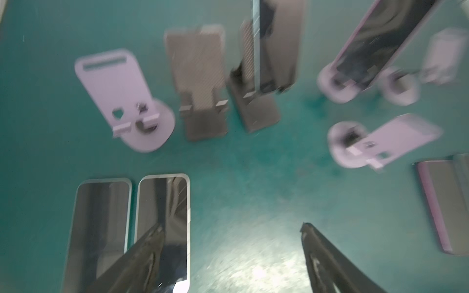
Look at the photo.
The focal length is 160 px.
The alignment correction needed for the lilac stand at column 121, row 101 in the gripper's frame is 131mm to the left and 38mm up.
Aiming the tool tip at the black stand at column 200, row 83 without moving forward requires 38mm to the left and 54mm up.
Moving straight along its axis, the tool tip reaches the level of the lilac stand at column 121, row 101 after 138mm.
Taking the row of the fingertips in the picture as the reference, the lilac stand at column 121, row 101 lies above it.
